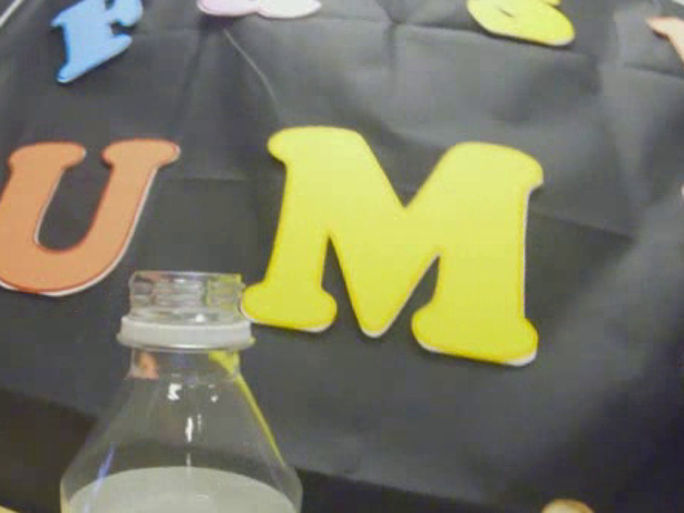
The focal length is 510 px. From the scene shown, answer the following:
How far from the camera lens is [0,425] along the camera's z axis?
548 millimetres

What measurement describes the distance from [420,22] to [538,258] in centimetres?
53.7

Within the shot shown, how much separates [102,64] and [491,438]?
994mm

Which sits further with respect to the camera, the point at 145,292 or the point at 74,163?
the point at 74,163

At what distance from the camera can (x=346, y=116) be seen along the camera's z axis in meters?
0.720

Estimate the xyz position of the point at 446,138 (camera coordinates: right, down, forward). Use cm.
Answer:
(15.9, -19.5, 69.0)

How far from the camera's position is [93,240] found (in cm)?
66.7

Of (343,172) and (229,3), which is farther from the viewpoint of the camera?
(229,3)

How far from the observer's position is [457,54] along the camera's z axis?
77.1 centimetres

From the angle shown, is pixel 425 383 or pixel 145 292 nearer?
pixel 145 292

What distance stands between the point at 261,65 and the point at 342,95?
6.26 inches

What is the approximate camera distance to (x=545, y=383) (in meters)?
0.534

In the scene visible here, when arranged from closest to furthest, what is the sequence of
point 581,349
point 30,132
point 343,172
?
point 581,349 < point 343,172 < point 30,132

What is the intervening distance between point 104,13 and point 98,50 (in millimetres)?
181

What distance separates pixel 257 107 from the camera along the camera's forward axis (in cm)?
74.3

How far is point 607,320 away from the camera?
0.552 m

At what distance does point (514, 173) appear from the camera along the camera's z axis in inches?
25.70

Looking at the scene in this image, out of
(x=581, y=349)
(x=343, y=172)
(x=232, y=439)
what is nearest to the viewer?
(x=232, y=439)

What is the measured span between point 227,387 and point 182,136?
712 millimetres

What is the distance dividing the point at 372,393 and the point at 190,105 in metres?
0.583

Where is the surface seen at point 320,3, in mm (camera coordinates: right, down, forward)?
(7, -567, 861)

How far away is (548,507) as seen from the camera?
43.0 centimetres

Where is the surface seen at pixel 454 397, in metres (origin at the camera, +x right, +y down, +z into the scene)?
(0.136, 0.172, 0.538)
